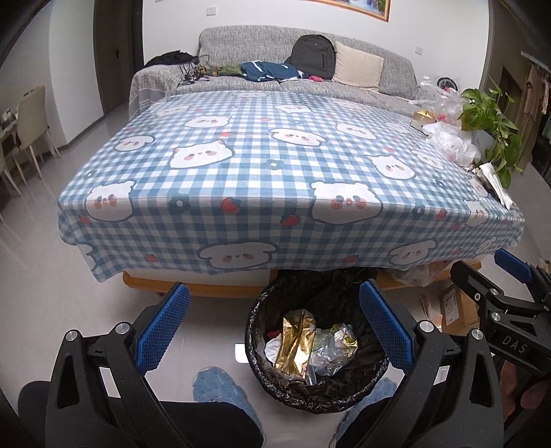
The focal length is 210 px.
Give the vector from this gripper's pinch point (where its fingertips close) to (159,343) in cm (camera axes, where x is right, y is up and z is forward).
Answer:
(-4.9, -1.5, -5.9)

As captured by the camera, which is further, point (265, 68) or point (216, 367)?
point (265, 68)

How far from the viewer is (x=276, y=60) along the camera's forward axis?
127.2cm

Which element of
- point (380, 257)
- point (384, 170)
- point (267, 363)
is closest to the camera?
point (384, 170)

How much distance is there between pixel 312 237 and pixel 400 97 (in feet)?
6.36

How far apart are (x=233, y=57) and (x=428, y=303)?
194.0 centimetres

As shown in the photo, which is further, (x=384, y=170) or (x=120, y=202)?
(x=384, y=170)

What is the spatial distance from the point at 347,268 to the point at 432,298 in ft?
1.86

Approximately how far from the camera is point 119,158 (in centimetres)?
30.9

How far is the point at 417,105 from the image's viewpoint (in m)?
0.56

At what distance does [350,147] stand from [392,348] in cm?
37.9

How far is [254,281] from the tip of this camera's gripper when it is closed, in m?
0.35

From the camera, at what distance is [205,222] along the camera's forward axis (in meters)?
0.27

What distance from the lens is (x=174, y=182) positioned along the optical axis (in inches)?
10.30

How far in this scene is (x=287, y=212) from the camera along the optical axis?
0.27m

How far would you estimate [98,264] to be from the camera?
30.8 cm

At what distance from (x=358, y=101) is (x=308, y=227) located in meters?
1.14

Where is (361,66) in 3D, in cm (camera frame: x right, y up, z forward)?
(69.0, 125.6, 121.1)

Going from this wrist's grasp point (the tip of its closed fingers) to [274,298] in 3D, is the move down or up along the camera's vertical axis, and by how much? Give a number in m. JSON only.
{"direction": "down", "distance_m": 0.109}

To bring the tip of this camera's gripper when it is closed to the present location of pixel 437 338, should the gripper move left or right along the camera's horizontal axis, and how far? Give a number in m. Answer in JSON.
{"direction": "right", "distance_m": 0.064}

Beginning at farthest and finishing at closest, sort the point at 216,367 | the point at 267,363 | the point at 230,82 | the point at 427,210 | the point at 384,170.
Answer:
the point at 230,82 → the point at 216,367 → the point at 267,363 → the point at 384,170 → the point at 427,210

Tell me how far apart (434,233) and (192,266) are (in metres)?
0.45

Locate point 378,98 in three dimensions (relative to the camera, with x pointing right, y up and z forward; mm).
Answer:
(722, 878, 1131)

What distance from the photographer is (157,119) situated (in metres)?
0.44

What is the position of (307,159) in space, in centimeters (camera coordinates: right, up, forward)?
(5.4, 10.5, 32.1)

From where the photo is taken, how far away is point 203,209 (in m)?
0.25

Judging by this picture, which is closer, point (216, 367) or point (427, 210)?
point (427, 210)
